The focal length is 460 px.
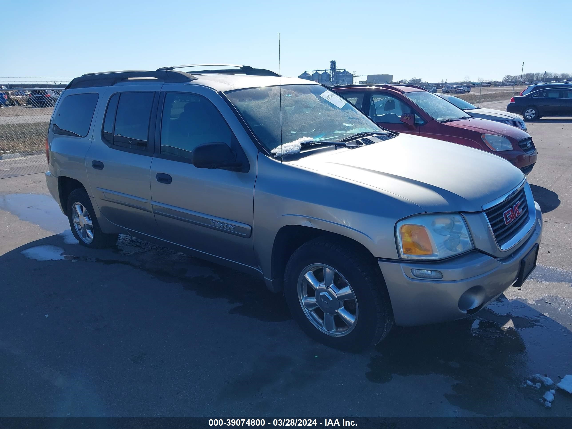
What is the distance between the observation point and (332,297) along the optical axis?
3156mm

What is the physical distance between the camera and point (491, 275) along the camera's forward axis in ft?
9.26

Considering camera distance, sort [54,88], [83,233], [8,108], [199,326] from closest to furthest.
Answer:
1. [199,326]
2. [83,233]
3. [54,88]
4. [8,108]

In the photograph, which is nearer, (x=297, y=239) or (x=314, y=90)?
(x=297, y=239)

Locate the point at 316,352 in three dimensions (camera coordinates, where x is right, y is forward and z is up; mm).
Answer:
(214, 3271, -980)

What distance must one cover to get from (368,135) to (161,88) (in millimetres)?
1922

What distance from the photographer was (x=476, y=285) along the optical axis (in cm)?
276

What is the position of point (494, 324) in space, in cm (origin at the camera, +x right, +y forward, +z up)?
(161, 354, -85)

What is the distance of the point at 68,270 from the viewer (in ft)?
16.1

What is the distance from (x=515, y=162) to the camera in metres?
7.07

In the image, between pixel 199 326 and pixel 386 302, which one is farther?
pixel 199 326

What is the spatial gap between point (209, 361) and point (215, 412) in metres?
0.54

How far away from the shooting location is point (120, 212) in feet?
15.4

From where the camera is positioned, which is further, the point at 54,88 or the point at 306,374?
the point at 54,88

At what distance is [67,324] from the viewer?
3.78m

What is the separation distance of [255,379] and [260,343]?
1.42 feet

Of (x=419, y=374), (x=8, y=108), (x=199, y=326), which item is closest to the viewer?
(x=419, y=374)

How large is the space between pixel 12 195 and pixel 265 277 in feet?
22.6

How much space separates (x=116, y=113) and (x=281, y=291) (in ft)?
8.03

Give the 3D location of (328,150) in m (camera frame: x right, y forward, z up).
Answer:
(0.33, 3.61, 0.50)

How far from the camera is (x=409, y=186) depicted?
9.59ft

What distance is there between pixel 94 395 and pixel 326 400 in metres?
1.45

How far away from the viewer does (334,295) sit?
10.3 ft
